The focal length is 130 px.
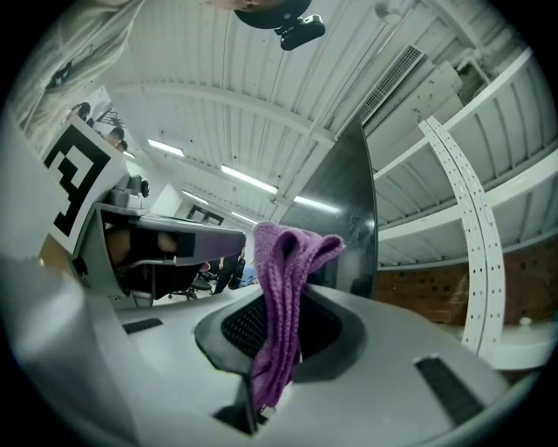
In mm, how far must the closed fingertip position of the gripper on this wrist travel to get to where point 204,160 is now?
3449

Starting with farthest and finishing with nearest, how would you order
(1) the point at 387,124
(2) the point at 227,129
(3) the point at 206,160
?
(3) the point at 206,160 > (2) the point at 227,129 > (1) the point at 387,124

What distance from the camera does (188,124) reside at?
1.77m

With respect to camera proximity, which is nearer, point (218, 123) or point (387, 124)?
point (387, 124)

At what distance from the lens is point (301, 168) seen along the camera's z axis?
7.052 ft

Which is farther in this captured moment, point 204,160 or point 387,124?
point 204,160

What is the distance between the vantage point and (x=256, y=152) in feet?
6.83

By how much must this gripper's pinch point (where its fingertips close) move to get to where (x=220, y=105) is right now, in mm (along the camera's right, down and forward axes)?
(-902, -1708, 1299)

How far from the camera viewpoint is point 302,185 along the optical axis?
250.9 cm

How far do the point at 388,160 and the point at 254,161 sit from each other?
83.23 inches

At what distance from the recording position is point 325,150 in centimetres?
169.0

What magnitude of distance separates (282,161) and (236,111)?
40.90 inches

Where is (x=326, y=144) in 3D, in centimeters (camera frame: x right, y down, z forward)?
(51.1, -92.0, 140.9)

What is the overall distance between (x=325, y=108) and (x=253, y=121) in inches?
39.24

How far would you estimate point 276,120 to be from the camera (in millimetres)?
1317

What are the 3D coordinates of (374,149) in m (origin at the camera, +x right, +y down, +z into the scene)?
(0.953, -0.752, 1.124)

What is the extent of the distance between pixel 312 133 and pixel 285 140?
0.52 metres

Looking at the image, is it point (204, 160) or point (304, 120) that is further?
point (204, 160)

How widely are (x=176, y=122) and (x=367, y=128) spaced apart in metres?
3.15

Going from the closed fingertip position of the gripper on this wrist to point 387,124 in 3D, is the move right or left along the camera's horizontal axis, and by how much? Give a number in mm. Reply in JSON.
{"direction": "right", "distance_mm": 958}

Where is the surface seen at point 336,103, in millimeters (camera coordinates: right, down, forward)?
(564, -1271, 1082)

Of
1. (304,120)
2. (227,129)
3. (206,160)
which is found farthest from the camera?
(206,160)

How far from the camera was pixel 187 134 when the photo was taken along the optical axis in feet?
6.61

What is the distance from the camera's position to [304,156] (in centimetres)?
189.7

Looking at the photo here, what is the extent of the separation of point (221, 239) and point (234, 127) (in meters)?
2.30

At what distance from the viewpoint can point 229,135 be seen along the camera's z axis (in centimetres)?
188.8
